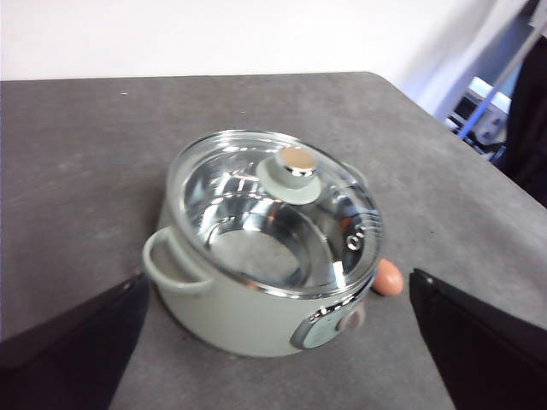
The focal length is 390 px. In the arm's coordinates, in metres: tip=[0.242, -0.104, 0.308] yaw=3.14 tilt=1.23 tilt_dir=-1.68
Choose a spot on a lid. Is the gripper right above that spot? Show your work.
Lid: at (279, 217)
Where the gripper would land: below the image
Gap right in the image: about 0.072 m
Gap up in the image: about 0.310 m
Image right, in the arm's axes = (cos(yaw), sin(yaw)) = (cos(3.14), sin(3.14)) = (-1.000, 0.002)
Image up, in the arm's axes = (-sin(yaw), cos(yaw)) = (-0.002, -1.000)
Move = gap right * image right + gap up * image up = 0.072 * (-1.000, 0.002) + 0.310 * (-0.002, -1.000) = (-0.073, -0.310) m
Goal = tip + move = (0.242, -0.104) + (-0.073, -0.310) = (0.169, -0.414) m
Length of the move = sqrt((-0.073)^2 + (-0.310)^2) = 0.318 m
Lined up (within 0.02 m)? 0.318 >= 0.02, so no
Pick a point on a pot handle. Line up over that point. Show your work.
Pot handle: at (164, 235)
Where the gripper would land: below the image
Gap right in the image: about -0.061 m
Gap up in the image: about 0.172 m
Image right, in the arm's axes = (cos(yaw), sin(yaw)) = (cos(3.14), sin(3.14)) = (-1.000, 0.002)
Image up, in the arm's axes = (-sin(yaw), cos(yaw)) = (-0.002, -1.000)
Move = gap right * image right + gap up * image up = -0.061 * (-1.000, 0.002) + 0.172 * (-0.002, -1.000) = (0.061, -0.172) m
Goal = tip + move = (0.242, -0.104) + (0.061, -0.172) = (0.303, -0.276) m
Length of the move = sqrt(0.061^2 + (-0.172)^2) = 0.182 m
Already lined up (within 0.02 m)? 0.182 >= 0.02, so no
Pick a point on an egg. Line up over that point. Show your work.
Egg: at (388, 284)
Where the gripper would land: below the image
Gap right in the image: about 0.232 m
Gap up in the image: about 0.247 m
Image right, in the arm's axes = (cos(yaw), sin(yaw)) = (cos(3.14), sin(3.14)) = (-1.000, 0.002)
Image up, in the arm's axes = (-sin(yaw), cos(yaw)) = (-0.002, -1.000)
Move = gap right * image right + gap up * image up = 0.232 * (-1.000, 0.002) + 0.247 * (-0.002, -1.000) = (-0.232, -0.247) m
Goal = tip + move = (0.242, -0.104) + (-0.232, -0.247) = (0.010, -0.351) m
Length of the move = sqrt((-0.232)^2 + (-0.247)^2) = 0.339 m
Already lined up (within 0.02 m)? 0.339 >= 0.02, so no
